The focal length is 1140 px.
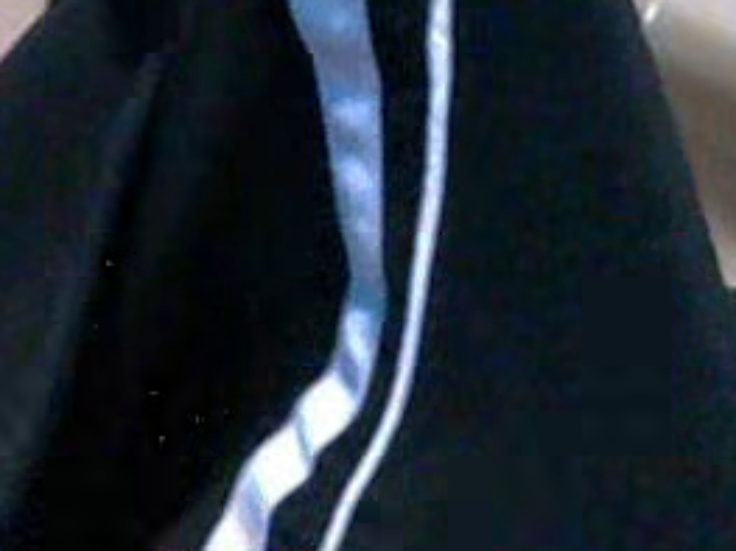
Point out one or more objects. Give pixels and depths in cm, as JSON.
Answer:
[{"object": "striped black garment", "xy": [451, 261], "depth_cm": 9.8}]

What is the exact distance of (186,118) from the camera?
13.0cm

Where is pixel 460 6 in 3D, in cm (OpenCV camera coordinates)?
(0.8, -2.4, 10.0)

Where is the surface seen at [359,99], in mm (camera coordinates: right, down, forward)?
(-1, -16, 105)

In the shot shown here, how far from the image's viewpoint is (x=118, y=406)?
128 mm

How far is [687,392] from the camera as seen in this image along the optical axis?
3.29 inches

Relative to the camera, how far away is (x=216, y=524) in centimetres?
11.5

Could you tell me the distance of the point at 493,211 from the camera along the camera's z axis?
0.314 ft

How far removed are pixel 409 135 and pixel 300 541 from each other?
0.038 m

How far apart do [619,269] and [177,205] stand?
56 millimetres

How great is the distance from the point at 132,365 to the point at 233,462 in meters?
0.018

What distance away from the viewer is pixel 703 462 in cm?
8.3

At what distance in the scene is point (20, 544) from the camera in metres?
0.128

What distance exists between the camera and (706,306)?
0.284ft

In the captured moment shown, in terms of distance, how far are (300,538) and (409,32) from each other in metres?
0.047
